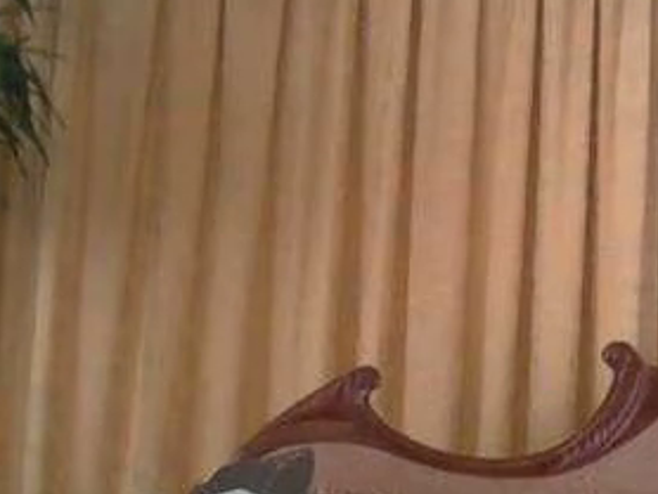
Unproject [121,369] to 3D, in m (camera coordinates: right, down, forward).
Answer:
(-0.530, 0.322, 2.567)

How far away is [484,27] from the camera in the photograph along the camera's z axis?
2568 millimetres

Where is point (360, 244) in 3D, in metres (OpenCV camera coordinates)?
(0.092, -0.007, 2.543)

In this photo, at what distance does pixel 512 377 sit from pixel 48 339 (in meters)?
1.210

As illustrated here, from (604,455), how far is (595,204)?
0.802 meters

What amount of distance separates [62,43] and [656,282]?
1.721 m

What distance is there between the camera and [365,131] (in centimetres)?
255.9

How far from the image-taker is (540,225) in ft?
8.173

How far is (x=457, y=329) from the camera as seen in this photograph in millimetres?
2501

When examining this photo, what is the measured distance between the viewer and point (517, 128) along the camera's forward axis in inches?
99.44

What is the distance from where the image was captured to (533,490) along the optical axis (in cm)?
189.8

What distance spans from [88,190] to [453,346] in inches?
41.10

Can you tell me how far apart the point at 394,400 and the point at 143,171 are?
89.9cm

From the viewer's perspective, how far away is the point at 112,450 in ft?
8.398

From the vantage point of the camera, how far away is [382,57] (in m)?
2.564

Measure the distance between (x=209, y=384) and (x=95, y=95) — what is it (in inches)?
32.26

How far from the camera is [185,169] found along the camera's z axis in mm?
2577

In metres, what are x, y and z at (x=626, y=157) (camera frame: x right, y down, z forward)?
(0.812, -0.249, 2.470)
